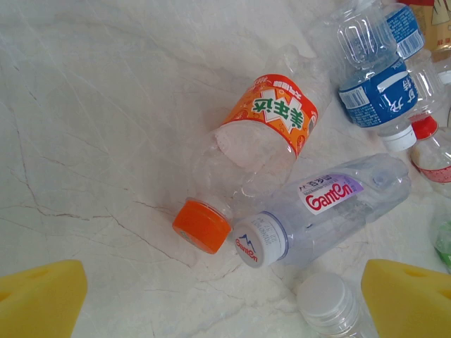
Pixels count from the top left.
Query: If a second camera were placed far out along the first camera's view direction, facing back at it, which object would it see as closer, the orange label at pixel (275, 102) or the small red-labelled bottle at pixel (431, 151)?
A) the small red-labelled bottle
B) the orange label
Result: A
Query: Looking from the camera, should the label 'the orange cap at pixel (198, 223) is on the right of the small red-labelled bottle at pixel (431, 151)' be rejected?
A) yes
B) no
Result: A
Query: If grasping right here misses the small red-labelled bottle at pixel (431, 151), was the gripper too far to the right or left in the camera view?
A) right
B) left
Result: B
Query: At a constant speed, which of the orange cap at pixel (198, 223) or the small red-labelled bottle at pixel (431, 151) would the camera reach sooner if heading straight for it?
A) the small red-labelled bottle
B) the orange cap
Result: B
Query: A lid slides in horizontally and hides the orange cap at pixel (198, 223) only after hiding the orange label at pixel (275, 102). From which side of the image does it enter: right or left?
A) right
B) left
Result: A
